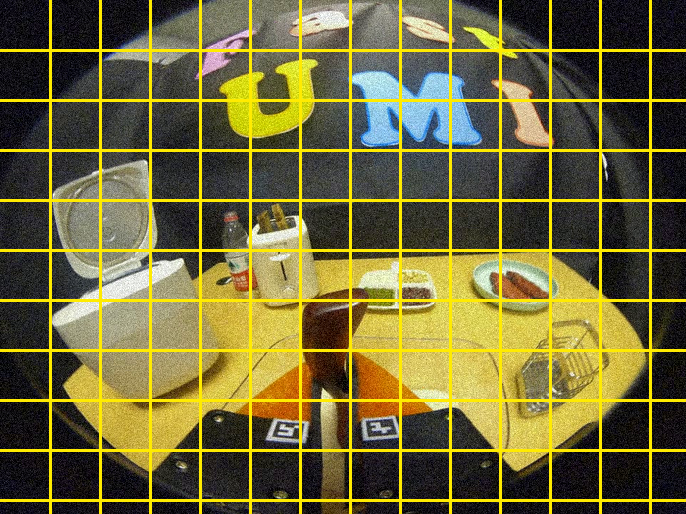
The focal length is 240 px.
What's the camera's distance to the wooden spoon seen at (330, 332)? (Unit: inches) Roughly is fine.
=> Roughly 3 inches
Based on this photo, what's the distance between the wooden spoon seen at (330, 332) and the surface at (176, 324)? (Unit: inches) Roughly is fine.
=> Roughly 10 inches
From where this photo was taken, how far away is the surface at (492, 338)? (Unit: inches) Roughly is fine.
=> Roughly 12 inches
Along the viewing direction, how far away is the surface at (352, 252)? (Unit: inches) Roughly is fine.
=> Roughly 28 inches
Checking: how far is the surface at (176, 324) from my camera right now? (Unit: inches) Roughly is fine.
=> Roughly 8 inches
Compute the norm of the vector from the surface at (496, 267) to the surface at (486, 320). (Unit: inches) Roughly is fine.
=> Roughly 9 inches
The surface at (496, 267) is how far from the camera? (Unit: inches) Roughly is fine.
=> Roughly 19 inches
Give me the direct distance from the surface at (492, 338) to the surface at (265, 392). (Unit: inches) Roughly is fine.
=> Roughly 14 inches
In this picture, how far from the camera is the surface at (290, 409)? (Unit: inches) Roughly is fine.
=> Roughly 3 inches
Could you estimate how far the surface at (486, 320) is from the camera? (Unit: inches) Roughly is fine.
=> Roughly 14 inches
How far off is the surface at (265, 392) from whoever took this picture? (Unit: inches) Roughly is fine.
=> Roughly 3 inches
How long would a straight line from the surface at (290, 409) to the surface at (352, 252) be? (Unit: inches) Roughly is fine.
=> Roughly 25 inches
